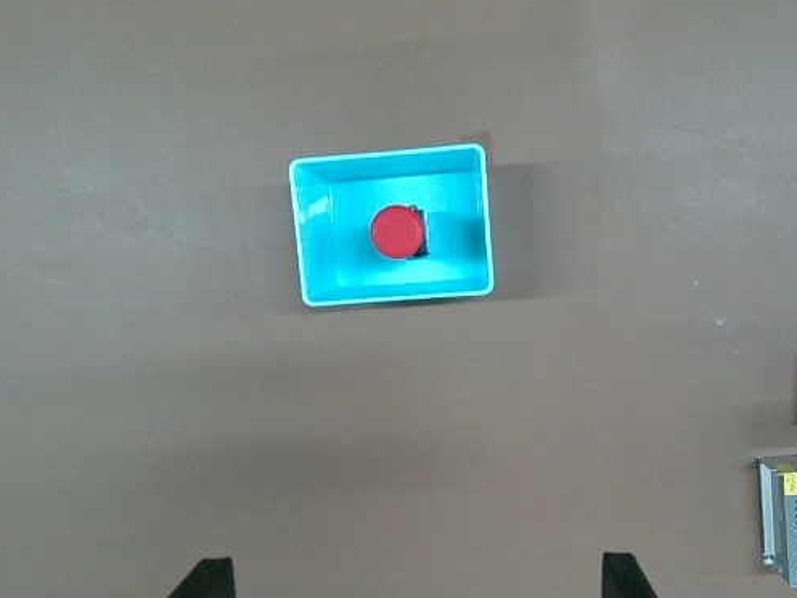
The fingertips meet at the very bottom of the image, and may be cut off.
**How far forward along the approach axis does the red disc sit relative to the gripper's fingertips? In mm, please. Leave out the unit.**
289

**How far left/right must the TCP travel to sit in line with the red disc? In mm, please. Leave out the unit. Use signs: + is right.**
-35

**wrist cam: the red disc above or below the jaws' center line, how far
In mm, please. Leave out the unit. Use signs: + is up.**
114

